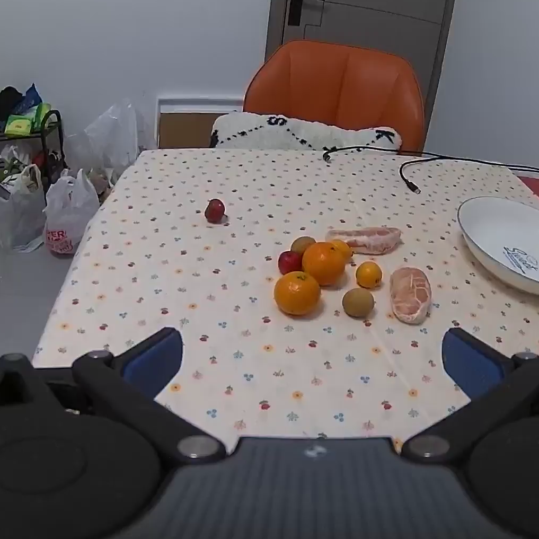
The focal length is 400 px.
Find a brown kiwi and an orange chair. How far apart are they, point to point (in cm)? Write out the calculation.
Brown kiwi: pixel (358, 303), depth ≈ 33.7 cm
Orange chair: pixel (334, 89), depth ≈ 102.1 cm
Difference across the image ≈ 45.9 cm
Depth difference = 102.1 - 33.7 = 68.4 cm
Distance = sqrt(difference across the image^2 + depth difference^2) = sqrt(45.9^2 + 68.4^2) = 82.4 cm
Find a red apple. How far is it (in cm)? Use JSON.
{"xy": [289, 262], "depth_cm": 37.4}
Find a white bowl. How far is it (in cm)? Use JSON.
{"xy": [529, 246], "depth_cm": 48.1}
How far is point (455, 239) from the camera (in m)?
0.484
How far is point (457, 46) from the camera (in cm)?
164.6
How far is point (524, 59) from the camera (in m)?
1.222
